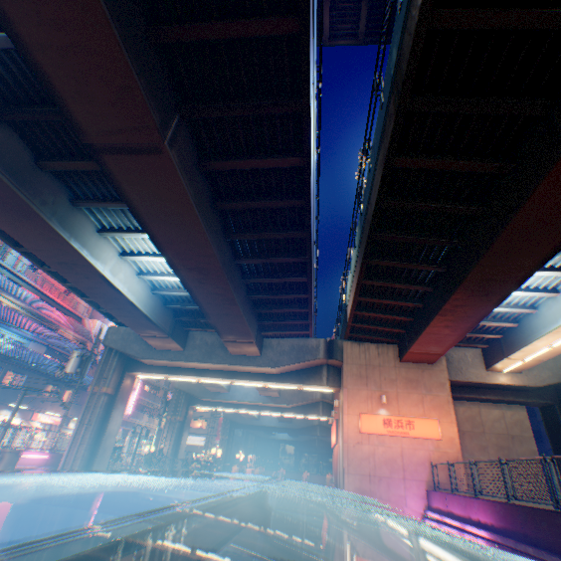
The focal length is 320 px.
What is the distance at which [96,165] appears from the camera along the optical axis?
33.4ft

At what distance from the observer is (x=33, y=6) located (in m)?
5.48

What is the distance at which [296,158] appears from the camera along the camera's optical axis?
9416 millimetres

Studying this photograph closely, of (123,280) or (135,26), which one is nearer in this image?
(135,26)

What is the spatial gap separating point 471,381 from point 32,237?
78.3ft

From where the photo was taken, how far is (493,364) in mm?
19148

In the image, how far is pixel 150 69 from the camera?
22.7 feet

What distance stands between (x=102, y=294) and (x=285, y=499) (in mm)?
14079

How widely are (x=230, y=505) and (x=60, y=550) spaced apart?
23.2 metres

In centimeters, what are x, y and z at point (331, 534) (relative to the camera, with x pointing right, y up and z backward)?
(288, -1414, -1810)

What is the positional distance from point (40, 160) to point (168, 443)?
30753 millimetres

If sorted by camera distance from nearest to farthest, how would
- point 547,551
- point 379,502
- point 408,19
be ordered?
point 408,19, point 547,551, point 379,502

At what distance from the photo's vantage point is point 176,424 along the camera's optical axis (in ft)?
112

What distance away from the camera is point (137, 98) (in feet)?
22.1

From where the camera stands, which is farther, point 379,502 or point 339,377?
point 339,377

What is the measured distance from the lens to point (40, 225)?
11.2 m

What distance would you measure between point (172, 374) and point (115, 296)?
371 inches

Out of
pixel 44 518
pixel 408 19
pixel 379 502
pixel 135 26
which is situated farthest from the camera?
pixel 44 518

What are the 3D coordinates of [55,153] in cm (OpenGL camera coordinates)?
(-717, 406, -1025)

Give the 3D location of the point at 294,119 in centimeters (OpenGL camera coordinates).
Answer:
(41, 450, -874)

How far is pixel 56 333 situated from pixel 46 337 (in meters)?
2.22

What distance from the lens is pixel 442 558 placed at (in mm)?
4629

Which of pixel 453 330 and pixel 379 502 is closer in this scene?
pixel 379 502
